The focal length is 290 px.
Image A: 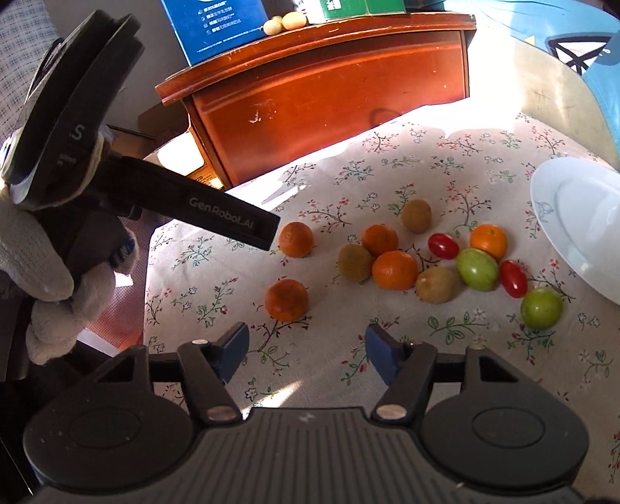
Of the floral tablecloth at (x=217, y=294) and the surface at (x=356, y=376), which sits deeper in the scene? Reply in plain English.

Out of the floral tablecloth at (x=217, y=294) and the surface at (x=356, y=376), the one further from the camera is the floral tablecloth at (x=217, y=294).

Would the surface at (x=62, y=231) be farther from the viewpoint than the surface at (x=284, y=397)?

no

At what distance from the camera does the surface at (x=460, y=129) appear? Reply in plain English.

The camera sees the surface at (x=460, y=129) at a depth of 329 millimetres.

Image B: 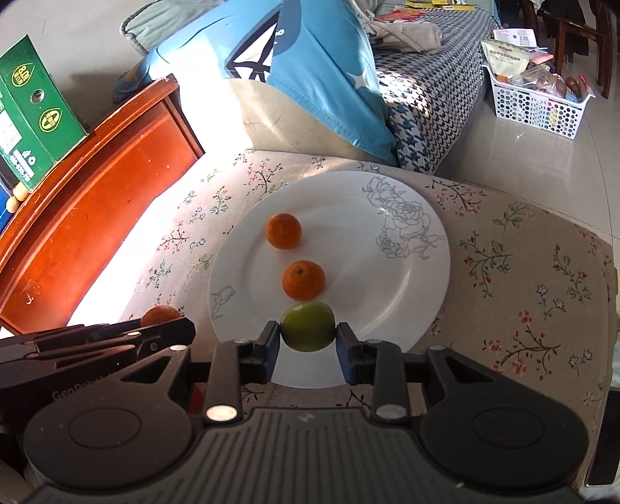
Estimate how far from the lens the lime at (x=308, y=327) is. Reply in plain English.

From where the picture was taken, the lime at (x=308, y=327) is about 137 millimetres away.

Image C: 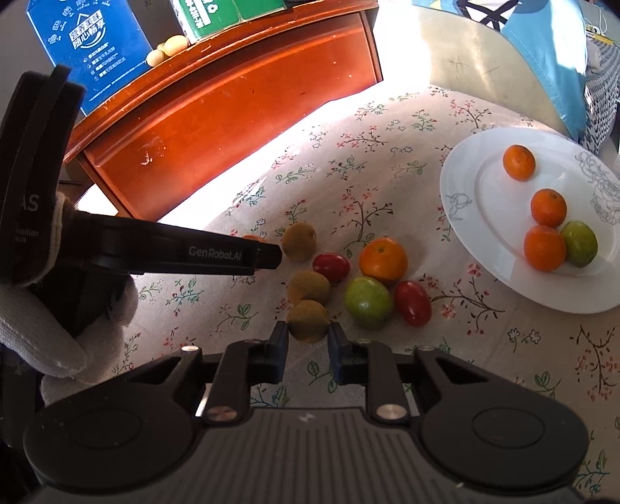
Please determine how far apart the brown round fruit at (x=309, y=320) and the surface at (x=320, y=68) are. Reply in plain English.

The direct distance between the brown round fruit at (x=309, y=320) and the surface at (x=320, y=68) works out to 367 millimetres.

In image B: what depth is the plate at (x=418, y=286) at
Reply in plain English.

The distance between the camera and the plate at (x=418, y=286) comes out to 192 millimetres.

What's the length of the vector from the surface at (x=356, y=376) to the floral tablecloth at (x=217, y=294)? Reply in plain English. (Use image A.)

The segment joining the surface at (x=356, y=376) and the floral tablecloth at (x=217, y=294) has a length of 144 millimetres.

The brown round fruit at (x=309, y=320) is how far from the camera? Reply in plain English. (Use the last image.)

The distance from the camera to the brown round fruit at (x=309, y=320) is 139 millimetres.

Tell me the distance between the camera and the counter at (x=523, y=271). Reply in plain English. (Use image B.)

The photo places the counter at (x=523, y=271) at a depth of 178 millimetres.

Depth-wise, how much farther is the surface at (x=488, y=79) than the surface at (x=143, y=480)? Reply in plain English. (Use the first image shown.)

The range offset of the surface at (x=488, y=79) beyond the surface at (x=143, y=480) is 313 millimetres.

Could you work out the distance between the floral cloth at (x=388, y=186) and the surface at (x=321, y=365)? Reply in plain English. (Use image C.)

The distance of the floral cloth at (x=388, y=186) from the surface at (x=321, y=365) is about 164 millimetres.

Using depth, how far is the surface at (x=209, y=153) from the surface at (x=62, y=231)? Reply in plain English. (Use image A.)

The surface at (x=209, y=153) and the surface at (x=62, y=231) are 286 millimetres apart.

